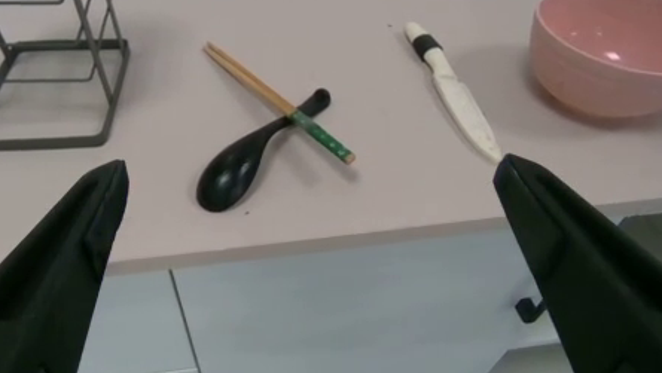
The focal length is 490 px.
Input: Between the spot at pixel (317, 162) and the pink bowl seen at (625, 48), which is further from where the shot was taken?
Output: The pink bowl seen at (625, 48).
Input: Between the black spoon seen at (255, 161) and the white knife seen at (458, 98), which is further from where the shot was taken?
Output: The white knife.
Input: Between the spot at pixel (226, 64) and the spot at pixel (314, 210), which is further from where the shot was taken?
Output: The spot at pixel (226, 64).
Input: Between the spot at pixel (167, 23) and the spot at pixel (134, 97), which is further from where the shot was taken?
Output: The spot at pixel (167, 23).
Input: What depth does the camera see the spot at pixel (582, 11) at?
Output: About 50.0 cm.
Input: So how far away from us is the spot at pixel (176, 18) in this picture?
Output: About 54.9 cm.
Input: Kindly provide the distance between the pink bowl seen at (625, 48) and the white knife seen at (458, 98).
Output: About 18.2 cm.
